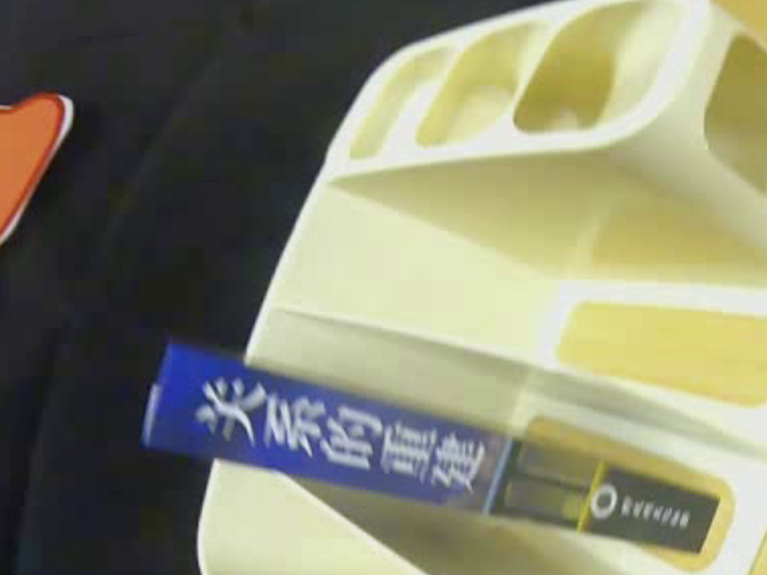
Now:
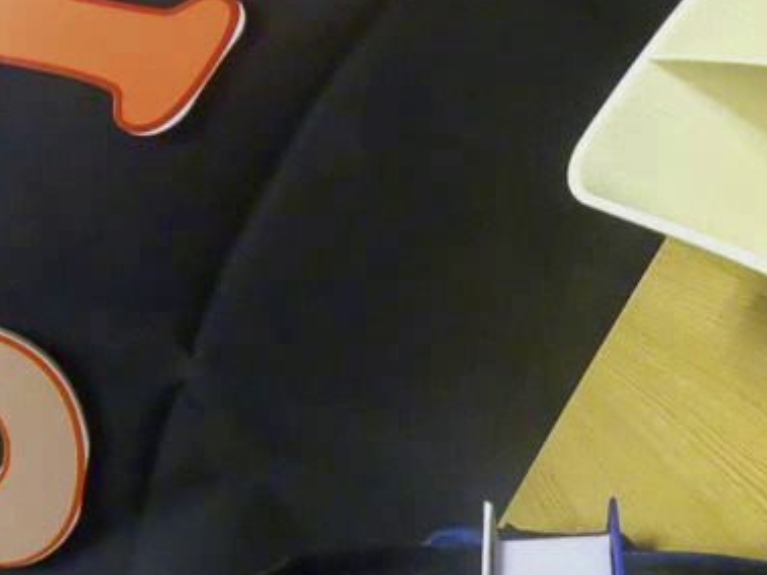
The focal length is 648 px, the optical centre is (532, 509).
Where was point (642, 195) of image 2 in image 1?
[244, 552]
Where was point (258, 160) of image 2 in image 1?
[8, 509]
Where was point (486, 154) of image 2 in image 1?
[176, 458]
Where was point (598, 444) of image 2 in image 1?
out of view
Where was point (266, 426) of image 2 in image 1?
out of view
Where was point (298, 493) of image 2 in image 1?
out of view
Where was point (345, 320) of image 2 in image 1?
out of view
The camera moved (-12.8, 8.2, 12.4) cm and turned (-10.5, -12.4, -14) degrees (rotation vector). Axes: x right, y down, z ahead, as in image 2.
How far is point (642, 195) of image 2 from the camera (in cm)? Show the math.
In image 1: (244, 552)
Lens distortion: too large to triangulate
Estimated depth ≈ 24.3 cm
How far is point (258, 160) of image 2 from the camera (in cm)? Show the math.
In image 1: (8, 509)
Lens distortion: too large to triangulate
Estimated depth ≈ 32.9 cm
